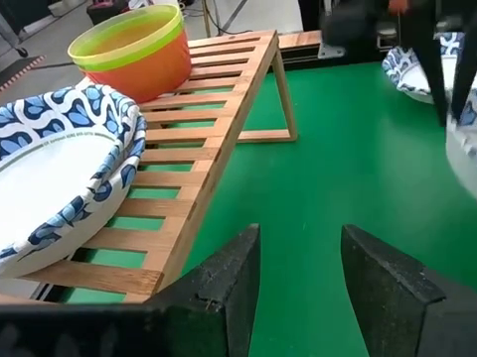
Which vertical edge of the frame is the closest one to the small orange bowl @ (128,54), left or right?
left
To slide the small orange bowl @ (128,54) toward the centre of the photo, which side of it should you push on, right or left?
left
Would tapping the white bowl @ (45,158) from the right move it closer to the middle of the image?
no
